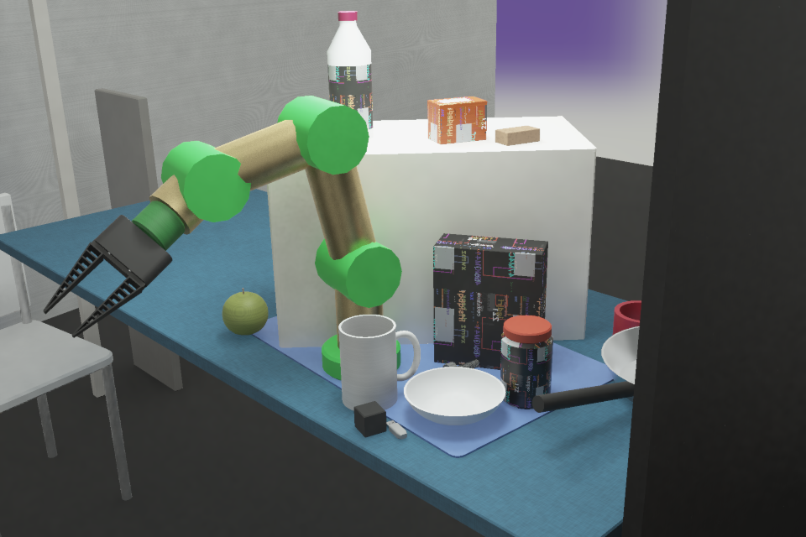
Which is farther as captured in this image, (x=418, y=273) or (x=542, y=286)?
(x=418, y=273)

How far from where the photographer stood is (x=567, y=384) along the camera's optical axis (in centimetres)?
125.0

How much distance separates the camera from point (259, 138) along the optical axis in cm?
113.8

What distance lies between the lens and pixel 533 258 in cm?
121.9

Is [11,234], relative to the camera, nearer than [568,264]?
No

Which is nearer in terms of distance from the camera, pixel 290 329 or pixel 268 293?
pixel 290 329

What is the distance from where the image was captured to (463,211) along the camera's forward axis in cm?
131.1

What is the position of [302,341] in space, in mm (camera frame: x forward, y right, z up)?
(1382, -162, -119)

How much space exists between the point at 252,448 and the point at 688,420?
2084 mm

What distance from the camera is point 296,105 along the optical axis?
1164mm

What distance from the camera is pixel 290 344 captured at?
4.537ft

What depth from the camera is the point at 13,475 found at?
2.59m

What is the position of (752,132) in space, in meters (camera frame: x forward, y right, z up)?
(0.755, 0.309, 0.120)

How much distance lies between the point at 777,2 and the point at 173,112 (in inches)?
142.14

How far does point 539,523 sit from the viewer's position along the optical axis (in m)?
0.95

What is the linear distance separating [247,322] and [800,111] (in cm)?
89.2

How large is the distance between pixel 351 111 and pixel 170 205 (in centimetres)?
26.6
